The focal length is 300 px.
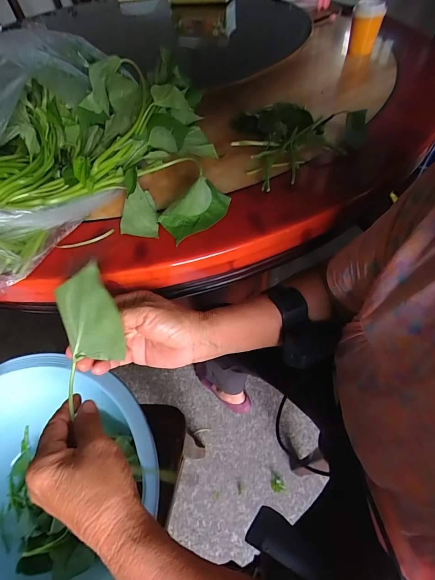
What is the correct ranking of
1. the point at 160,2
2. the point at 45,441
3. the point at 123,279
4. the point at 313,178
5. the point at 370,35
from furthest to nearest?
1. the point at 160,2
2. the point at 370,35
3. the point at 313,178
4. the point at 123,279
5. the point at 45,441

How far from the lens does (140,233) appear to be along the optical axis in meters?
0.348

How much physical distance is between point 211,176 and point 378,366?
0.301m

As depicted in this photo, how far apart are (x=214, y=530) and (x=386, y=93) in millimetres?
1038

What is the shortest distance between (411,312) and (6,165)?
408mm

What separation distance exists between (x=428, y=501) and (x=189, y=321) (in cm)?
24.3

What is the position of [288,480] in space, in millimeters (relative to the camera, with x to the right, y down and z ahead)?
(192, 513, 822)

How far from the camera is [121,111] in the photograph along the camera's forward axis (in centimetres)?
36.6

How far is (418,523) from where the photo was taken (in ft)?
0.809

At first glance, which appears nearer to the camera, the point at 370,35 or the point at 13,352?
the point at 370,35

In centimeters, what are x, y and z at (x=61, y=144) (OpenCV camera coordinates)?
(-18.9, -17.6, 36.8)

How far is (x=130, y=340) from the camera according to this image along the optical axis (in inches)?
12.44

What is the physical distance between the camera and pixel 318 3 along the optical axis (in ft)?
2.404

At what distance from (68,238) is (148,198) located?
0.103 metres

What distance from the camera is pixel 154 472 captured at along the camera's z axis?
374 mm

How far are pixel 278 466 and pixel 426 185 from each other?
84.1 cm

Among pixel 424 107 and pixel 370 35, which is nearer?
pixel 424 107

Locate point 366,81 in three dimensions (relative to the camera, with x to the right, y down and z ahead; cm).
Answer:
(26.7, -37.4, 54.6)

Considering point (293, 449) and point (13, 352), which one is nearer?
point (293, 449)

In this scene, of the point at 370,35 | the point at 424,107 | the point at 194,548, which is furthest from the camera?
the point at 194,548

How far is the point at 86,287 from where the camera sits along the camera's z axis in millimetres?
265

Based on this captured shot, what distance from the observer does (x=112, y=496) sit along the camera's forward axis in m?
0.214

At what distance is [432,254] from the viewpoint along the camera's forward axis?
229 mm
